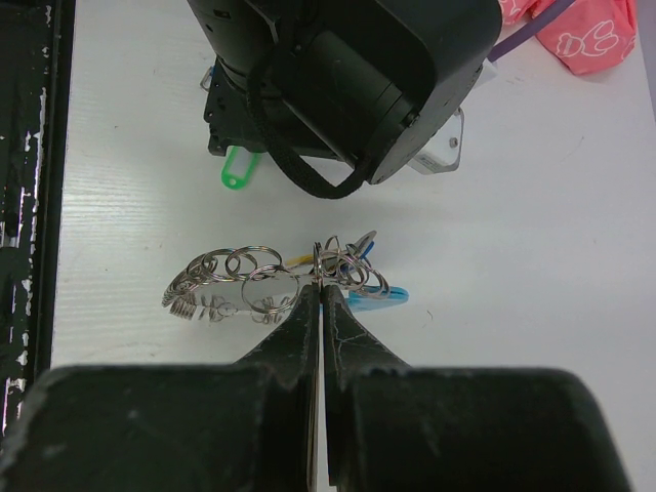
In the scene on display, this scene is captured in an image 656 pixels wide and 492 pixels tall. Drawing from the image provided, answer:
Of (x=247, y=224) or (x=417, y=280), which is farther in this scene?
(x=417, y=280)

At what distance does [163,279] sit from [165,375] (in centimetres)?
29.2

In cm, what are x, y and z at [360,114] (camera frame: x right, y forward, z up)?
(1.1, 13.1, 4.4)

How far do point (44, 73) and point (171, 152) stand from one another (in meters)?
0.105

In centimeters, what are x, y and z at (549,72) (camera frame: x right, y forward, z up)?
(27.7, 49.4, 21.8)

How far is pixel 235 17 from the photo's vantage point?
0.148m

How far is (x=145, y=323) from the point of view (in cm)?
29.4

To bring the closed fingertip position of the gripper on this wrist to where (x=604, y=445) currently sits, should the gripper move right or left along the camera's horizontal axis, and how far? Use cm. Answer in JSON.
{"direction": "right", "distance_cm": 2.3}

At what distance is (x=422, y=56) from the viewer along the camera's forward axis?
0.109 metres

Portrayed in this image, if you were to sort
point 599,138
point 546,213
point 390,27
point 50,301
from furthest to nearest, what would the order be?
1. point 599,138
2. point 546,213
3. point 50,301
4. point 390,27

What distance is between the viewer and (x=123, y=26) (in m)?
0.327

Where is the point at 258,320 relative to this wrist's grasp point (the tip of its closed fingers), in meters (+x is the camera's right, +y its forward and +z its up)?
(-0.053, 0.171, -0.042)

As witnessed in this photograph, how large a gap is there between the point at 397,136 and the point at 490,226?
326mm

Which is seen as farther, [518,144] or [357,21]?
[518,144]

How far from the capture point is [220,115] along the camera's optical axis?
23.9cm

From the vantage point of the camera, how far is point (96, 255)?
29.1 centimetres

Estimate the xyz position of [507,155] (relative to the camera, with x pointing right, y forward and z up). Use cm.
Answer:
(20.2, 44.6, 10.3)

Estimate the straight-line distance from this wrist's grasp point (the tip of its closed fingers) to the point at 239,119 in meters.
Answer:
0.137

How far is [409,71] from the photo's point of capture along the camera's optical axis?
0.377ft

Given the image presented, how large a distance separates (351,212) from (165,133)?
6.69 inches

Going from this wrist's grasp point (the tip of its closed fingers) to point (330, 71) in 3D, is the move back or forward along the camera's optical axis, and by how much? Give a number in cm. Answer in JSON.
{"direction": "back", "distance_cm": 1.9}

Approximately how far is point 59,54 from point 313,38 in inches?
11.01

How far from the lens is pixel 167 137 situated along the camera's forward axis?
0.323 m

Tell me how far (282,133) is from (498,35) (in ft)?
0.442

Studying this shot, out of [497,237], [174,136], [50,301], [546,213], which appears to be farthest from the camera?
[546,213]

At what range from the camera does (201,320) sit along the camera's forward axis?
12.06 inches
